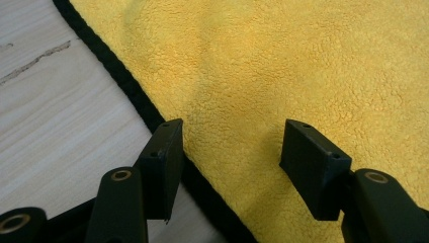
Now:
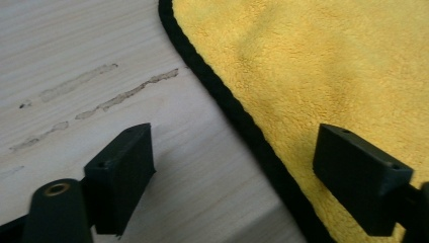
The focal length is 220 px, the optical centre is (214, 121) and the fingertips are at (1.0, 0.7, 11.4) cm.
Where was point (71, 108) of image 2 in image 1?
out of view
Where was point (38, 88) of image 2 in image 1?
out of view
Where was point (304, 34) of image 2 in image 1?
out of view
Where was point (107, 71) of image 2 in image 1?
[3, 50]
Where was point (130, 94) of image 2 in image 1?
[25, 68]
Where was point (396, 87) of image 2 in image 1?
[258, 31]
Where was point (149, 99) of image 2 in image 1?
[43, 70]
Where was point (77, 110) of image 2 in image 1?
out of view
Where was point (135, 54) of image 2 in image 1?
[29, 32]
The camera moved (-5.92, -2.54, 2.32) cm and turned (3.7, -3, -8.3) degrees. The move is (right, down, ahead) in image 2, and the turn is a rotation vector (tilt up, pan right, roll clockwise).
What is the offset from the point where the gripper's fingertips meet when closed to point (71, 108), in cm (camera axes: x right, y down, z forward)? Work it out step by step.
In image 1: out of view, so can't triangulate
Estimated depth ≈ 11.9 cm
Right of the camera = (x − centre x) × depth ÷ focal length = (71 − 214) × 11.9 ÷ 220 = -7.7 cm
Down from the camera = (y − centre y) × depth ÷ focal length = (108 − 121) × 11.9 ÷ 220 = -0.7 cm
Offset = (right, down, depth) − fingertips = (-7.7, -0.7, 11.9) − (1.0, 0.7, 11.4) = (-8.7, -1.4, 0.5) cm
Between the fingers? no
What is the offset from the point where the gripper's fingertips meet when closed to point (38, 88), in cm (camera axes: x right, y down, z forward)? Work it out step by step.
In image 1: out of view, so can't triangulate
Estimated depth ≈ 12.5 cm
Right of the camera = (x − centre x) × depth ÷ focal length = (38 − 214) × 12.5 ÷ 220 = -10.0 cm
Down from the camera = (y − centre y) × depth ÷ focal length = (88 − 121) × 12.5 ÷ 220 = -1.9 cm
Offset = (right, down, depth) − fingertips = (-10.0, -1.9, 12.5) − (1.0, 0.7, 11.4) = (-11.0, -2.6, 1.1) cm
Between the fingers? no
